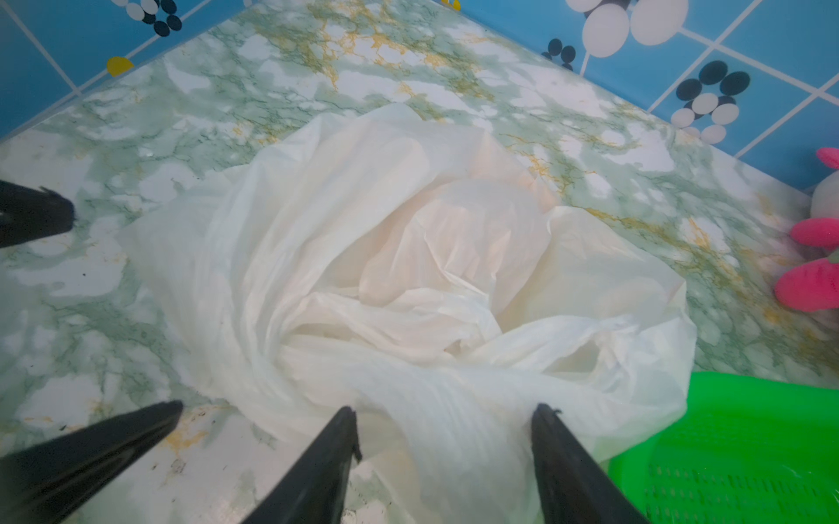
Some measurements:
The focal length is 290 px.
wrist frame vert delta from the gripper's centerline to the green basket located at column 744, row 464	14.3 centimeters down
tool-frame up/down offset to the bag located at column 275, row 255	3.5 centimeters up
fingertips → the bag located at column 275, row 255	8.4 centimeters
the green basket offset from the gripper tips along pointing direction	6.3 centimeters
